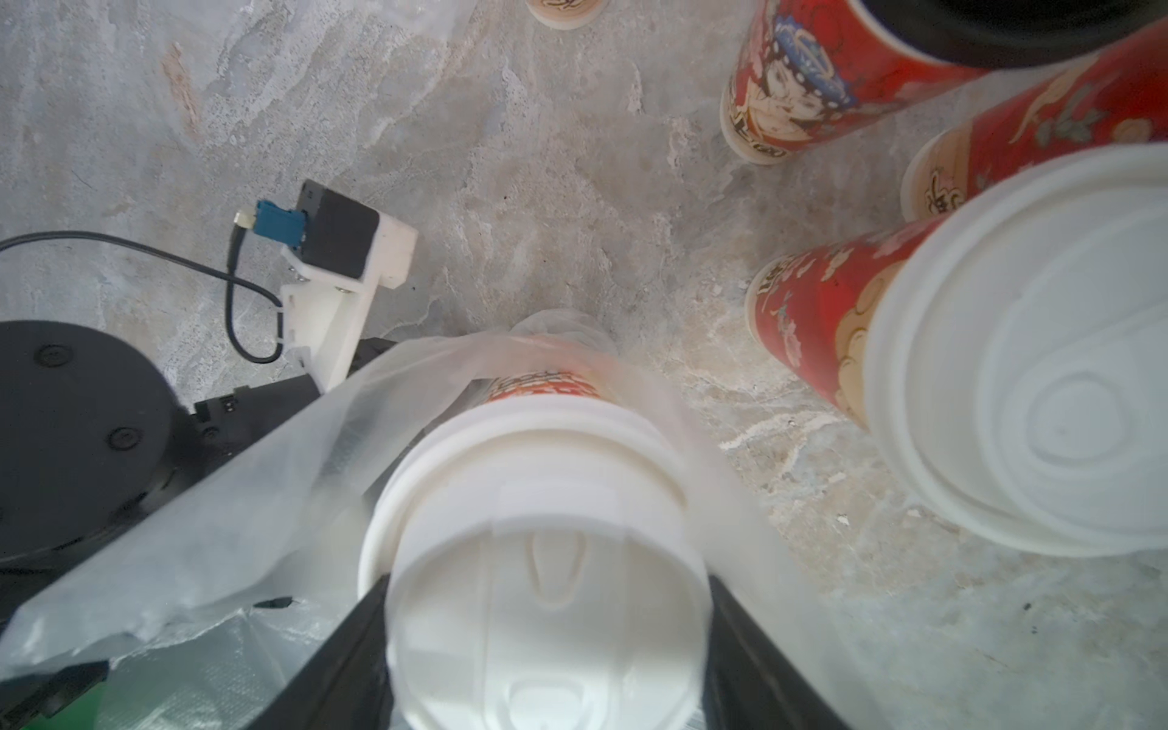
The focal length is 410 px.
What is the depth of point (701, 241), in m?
0.265
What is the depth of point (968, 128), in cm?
20.1
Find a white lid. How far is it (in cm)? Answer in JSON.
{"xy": [1019, 325], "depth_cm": 8.8}
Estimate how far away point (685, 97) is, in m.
0.251
